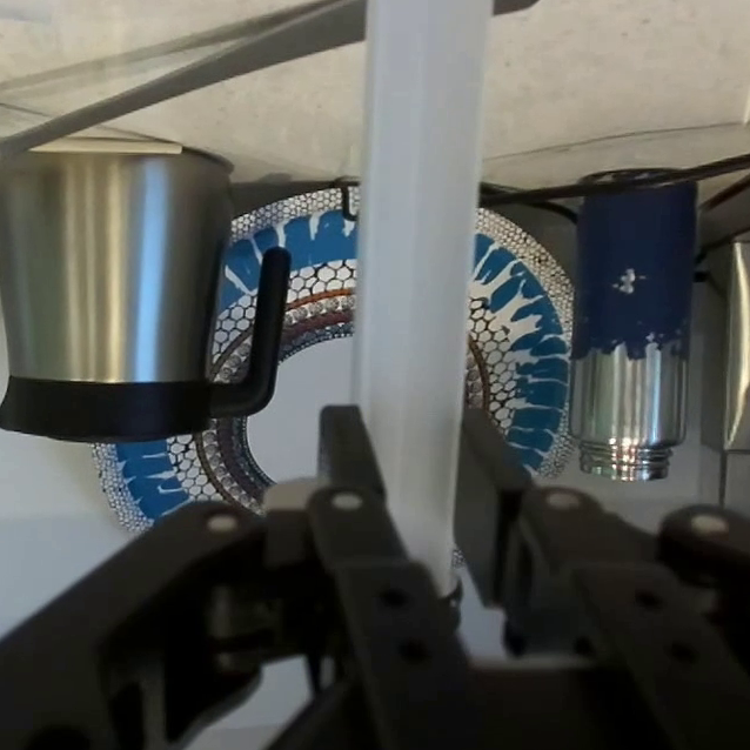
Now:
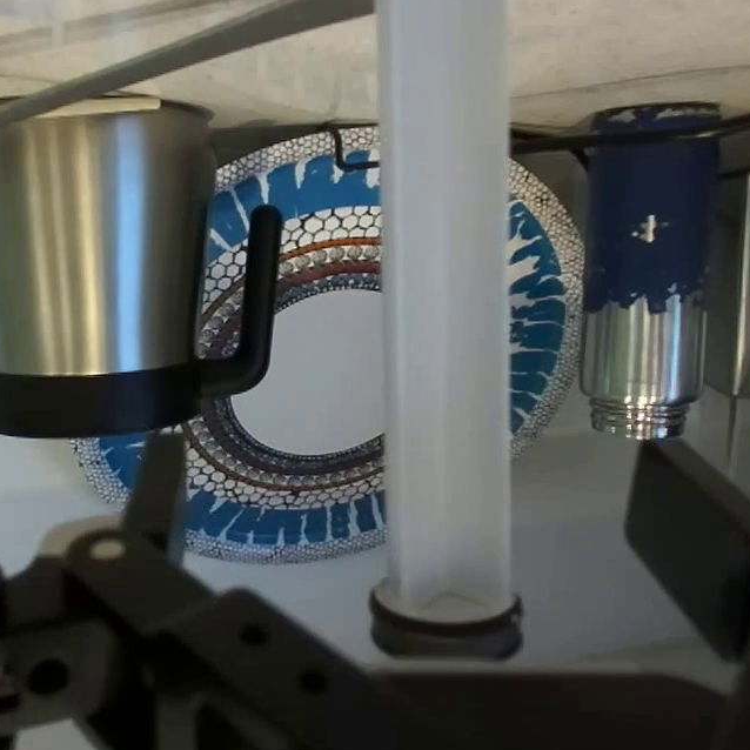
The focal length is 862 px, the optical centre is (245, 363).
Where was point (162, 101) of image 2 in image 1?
[184, 148]
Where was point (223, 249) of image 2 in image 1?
[242, 292]
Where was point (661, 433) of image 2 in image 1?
[644, 474]
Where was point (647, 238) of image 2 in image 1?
[626, 289]
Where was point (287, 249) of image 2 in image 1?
[301, 294]
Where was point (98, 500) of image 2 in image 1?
[118, 527]
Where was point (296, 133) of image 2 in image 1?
[310, 188]
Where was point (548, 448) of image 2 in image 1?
hidden
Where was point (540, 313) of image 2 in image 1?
[543, 370]
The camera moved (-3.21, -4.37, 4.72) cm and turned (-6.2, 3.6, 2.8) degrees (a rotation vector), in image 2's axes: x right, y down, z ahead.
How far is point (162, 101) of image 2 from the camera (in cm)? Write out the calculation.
Match in image 1: (184, 148)
Lens distortion: small
Corrected for the turn = (184, 148) rotated by (6.2, -3.6, -2.8) degrees = (113, 49)
Parallax in y = 49 - 101 = -52 px
Pixels from centre = 49 - 363 = -314 px
Depth = (focal length · move down - pixels from centre · move ahead) / parallax = (862 · (-4.37) - (-314) · 4.72) / (-52) = (-3766.94 - (-1482.08)) / (-52) = -2284.86 / (-52) = 43.9 cm
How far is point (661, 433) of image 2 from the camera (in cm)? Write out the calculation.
Match in image 1: (644, 474)
Lens distortion: small
Corrected for the turn = (644, 474) rotated by (6.2, -3.6, -2.8) degrees = (580, 361)
Parallax in x = 580 - 661 = -81 px
Pixels from centre = 580 - 245 = 335 px
Depth = (focal length · move right - pixels from centre · move ahead) / parallax = (862 · (-3.21) - 335 · 4.72) / (-81) = (-2767.02 - 1581.2) / (-81) = -4348.22 / (-81) = 53.7 cm
